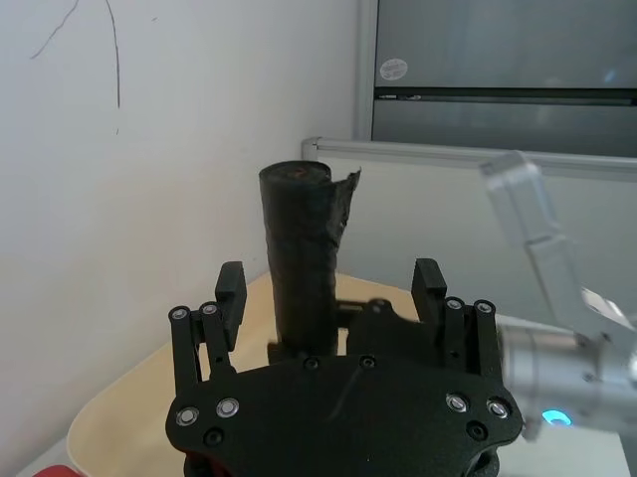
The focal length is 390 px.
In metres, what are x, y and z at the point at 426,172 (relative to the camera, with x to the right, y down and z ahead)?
(0.173, -0.107, 0.623)

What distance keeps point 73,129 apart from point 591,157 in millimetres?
616

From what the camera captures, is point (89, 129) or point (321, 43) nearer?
point (89, 129)

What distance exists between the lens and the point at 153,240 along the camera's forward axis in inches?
17.49

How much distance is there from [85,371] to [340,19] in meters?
0.677

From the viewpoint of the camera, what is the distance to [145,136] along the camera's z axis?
397mm

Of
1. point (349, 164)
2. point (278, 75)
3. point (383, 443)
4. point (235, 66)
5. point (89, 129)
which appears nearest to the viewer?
point (383, 443)

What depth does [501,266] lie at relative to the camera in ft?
2.090

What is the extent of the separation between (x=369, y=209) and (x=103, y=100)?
1.467ft

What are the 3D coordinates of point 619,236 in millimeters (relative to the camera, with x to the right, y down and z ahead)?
(430, -5, 552)

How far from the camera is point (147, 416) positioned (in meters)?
0.406

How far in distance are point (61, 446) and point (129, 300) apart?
0.153 m

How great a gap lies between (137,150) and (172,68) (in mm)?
95

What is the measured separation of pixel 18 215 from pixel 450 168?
54.2 cm

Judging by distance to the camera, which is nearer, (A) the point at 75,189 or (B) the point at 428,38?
(A) the point at 75,189

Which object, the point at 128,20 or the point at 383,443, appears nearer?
the point at 383,443

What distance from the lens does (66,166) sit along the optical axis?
0.334 metres

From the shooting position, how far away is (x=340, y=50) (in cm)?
72.8

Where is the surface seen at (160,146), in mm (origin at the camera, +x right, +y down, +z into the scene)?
(-168, -100, 417)

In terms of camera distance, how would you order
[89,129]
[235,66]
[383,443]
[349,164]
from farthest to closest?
[349,164] > [235,66] > [89,129] > [383,443]

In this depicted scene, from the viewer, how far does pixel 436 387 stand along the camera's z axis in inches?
4.28

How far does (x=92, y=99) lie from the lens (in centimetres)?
33.9

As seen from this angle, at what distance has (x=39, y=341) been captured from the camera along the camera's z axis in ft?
1.157
